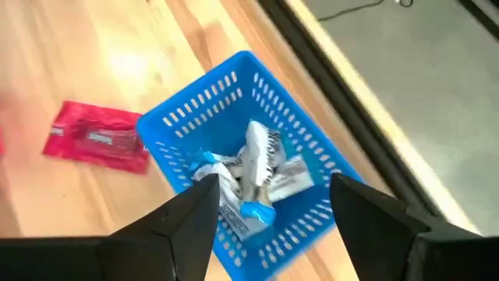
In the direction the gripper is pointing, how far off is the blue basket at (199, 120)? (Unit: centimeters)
Approx. 13.7 centimeters.
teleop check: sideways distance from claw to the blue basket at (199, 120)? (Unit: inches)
Left by 2.5 inches.
